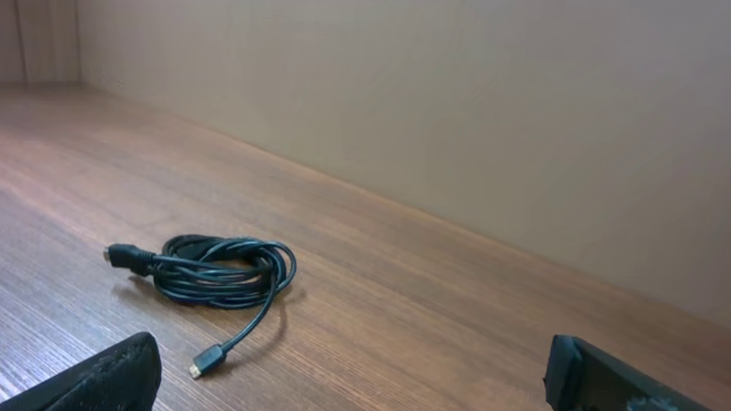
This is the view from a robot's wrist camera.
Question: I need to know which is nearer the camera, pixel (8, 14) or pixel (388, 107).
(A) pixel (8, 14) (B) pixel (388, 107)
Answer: B

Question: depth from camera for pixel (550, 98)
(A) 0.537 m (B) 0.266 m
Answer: A

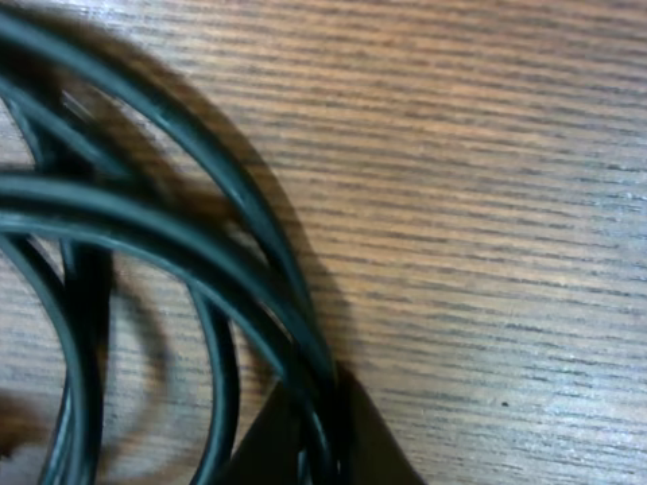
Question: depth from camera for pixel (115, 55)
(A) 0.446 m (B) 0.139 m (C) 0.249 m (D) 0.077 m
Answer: D

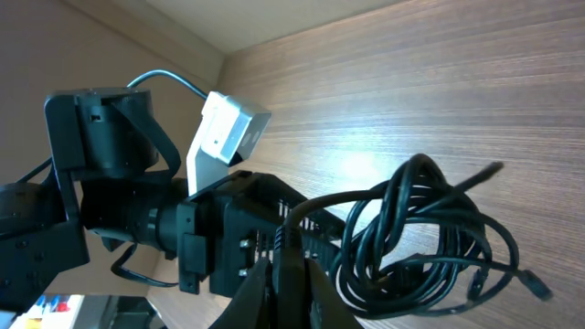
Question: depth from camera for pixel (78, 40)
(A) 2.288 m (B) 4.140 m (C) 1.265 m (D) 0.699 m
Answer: D

